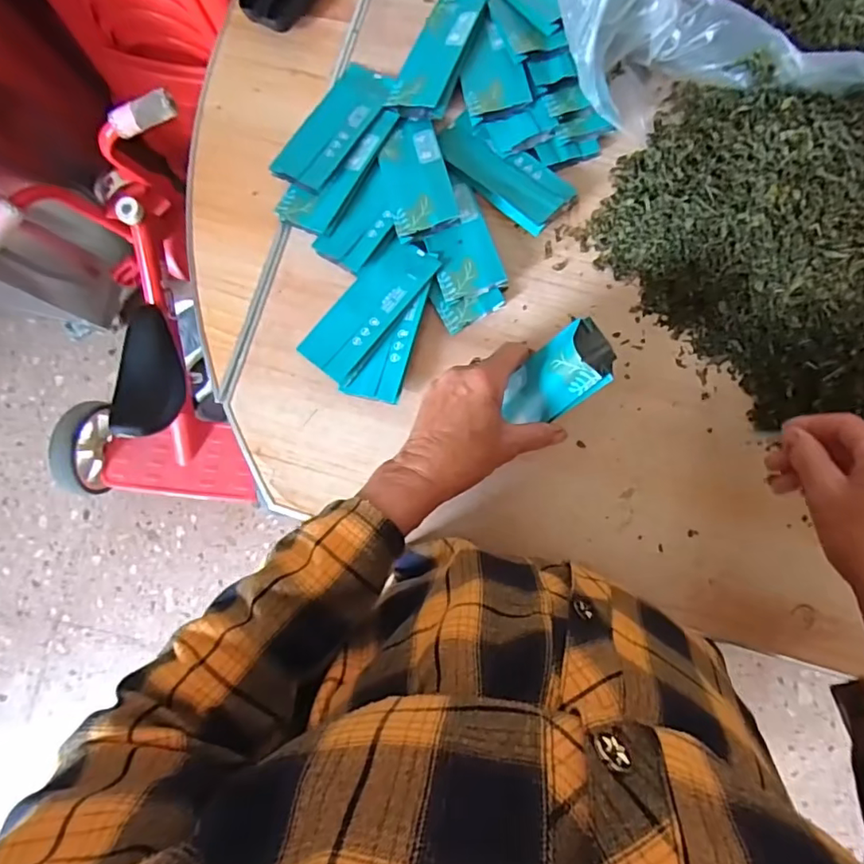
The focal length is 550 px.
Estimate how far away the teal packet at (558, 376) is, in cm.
39.6
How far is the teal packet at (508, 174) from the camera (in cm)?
47.9
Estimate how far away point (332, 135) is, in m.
0.483
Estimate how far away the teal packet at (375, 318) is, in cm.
46.5
